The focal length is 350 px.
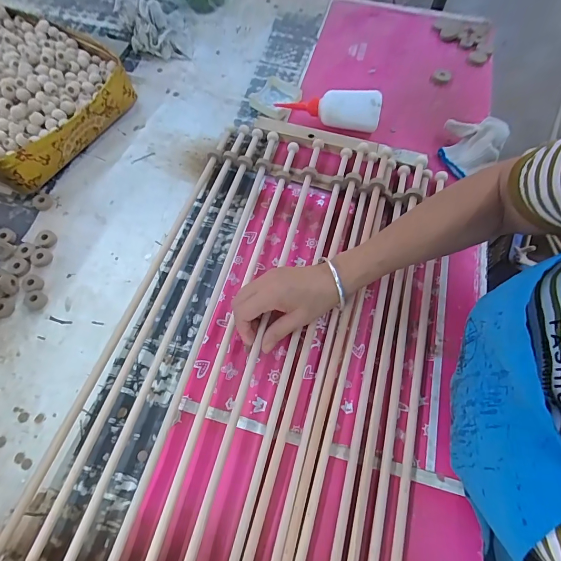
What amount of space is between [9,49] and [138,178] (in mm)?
318

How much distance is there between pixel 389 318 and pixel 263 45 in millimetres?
614

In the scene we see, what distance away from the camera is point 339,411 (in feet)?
1.333

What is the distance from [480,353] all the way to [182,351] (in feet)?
1.091

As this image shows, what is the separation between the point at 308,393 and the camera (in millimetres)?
418

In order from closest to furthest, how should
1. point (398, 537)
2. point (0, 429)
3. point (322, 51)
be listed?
point (398, 537), point (0, 429), point (322, 51)

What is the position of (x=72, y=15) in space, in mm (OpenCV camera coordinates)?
(-440, -560, 731)

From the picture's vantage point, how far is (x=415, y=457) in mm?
386

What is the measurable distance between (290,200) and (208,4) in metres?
0.520

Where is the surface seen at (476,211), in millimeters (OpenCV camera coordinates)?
(216, -76, 381)

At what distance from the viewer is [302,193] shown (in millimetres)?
534

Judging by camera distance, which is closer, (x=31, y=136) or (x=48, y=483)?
(x=48, y=483)

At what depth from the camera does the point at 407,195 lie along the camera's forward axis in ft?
1.667

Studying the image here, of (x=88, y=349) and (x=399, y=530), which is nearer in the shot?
(x=399, y=530)

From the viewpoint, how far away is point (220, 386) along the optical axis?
1.380 ft

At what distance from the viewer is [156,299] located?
46.6cm

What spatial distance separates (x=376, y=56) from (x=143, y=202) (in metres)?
0.517

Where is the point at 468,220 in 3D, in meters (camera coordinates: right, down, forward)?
(0.209, -0.067, 0.385)

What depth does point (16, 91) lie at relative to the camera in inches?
20.55

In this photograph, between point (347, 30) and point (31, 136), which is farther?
point (347, 30)

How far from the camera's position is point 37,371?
0.421 meters

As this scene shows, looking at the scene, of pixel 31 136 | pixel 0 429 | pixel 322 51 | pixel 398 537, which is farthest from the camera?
pixel 322 51

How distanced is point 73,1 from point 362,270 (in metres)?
0.879
